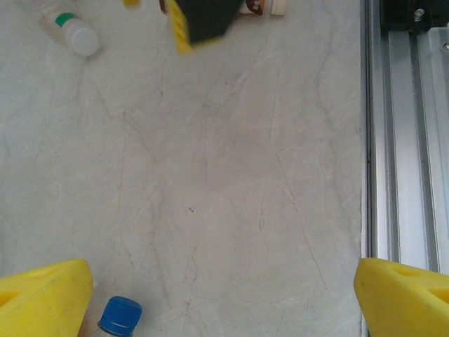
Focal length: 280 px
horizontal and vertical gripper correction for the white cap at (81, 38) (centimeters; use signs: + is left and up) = (18, 7)
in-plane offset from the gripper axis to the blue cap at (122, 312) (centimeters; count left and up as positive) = (8, -13)
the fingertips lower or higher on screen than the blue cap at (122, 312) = higher
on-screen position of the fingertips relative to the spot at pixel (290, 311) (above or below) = above
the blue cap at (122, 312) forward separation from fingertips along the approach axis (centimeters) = 8
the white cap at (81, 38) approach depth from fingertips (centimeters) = 33
